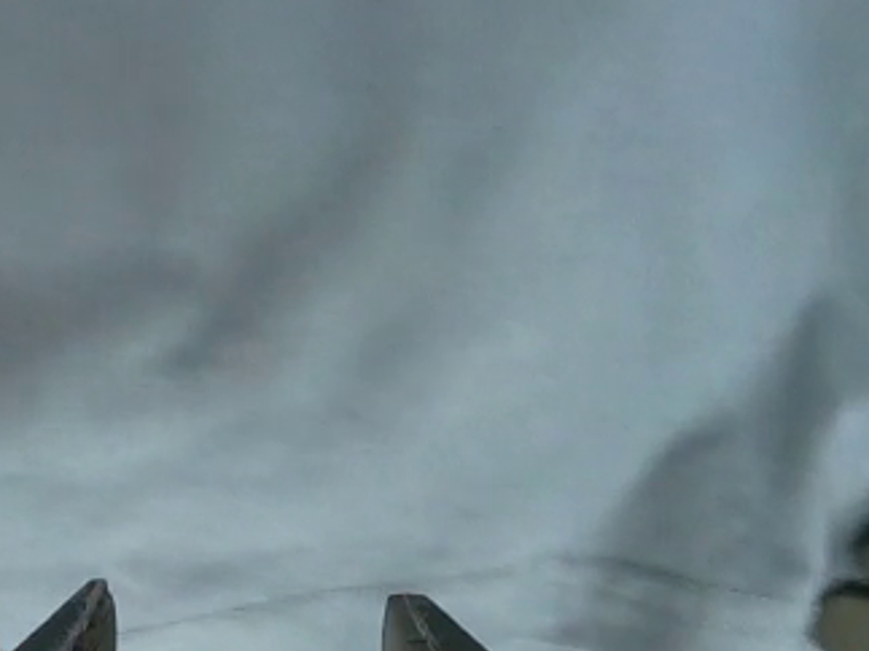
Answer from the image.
In terms of horizontal position, does the gripper sit left of the cloth at (x=536, y=227)? (yes/no)
yes
Can you tell me whether moving the gripper 0.14 m forward would leave its fingertips short of the cloth at (x=536, y=227)? (yes/no)
no
